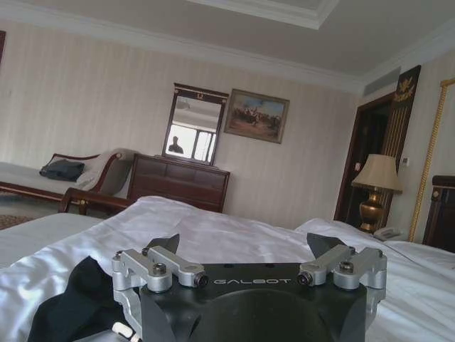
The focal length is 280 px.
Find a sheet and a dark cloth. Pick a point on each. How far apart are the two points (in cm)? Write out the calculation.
Sheet: pixel (417, 310), depth ~ 83.2 cm
Dark cloth: pixel (60, 170), depth ~ 317.3 cm
Offset across the image ~ 251.6 cm
Depth offset = 317.3 - 83.2 = 234.1 cm
Straight-line distance = sqrt(offset across the image**2 + depth offset**2) = sqrt(251.6**2 + 234.1**2) = 343.7 cm
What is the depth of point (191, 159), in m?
3.760
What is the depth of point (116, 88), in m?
3.727
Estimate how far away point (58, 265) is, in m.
0.672
